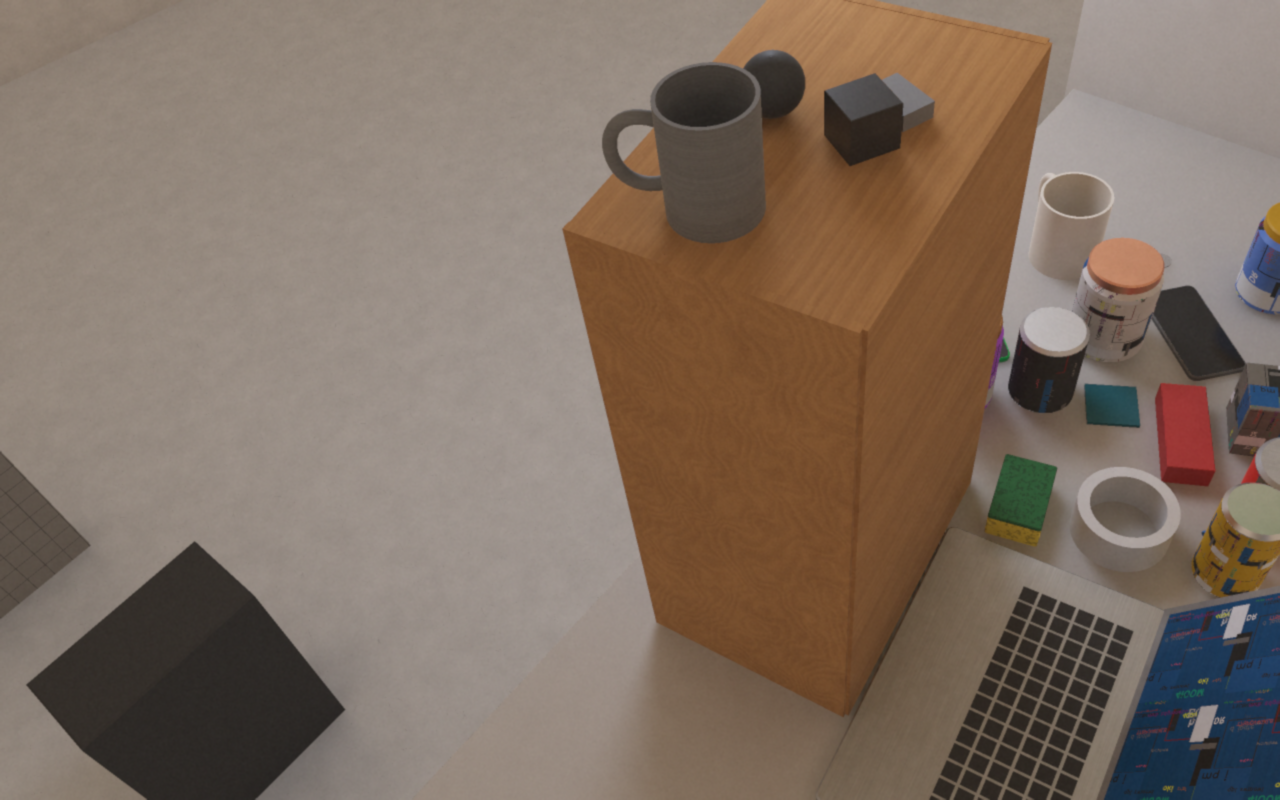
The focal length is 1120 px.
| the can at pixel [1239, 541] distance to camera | 1.06 meters |
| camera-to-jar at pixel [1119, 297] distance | 1.26 meters |
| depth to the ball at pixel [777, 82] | 0.77 meters |
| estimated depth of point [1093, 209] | 1.43 meters |
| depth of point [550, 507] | 2.38 meters |
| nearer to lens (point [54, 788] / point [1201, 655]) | point [1201, 655] |
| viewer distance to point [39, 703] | 2.24 meters |
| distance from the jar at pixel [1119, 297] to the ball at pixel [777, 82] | 0.67 meters |
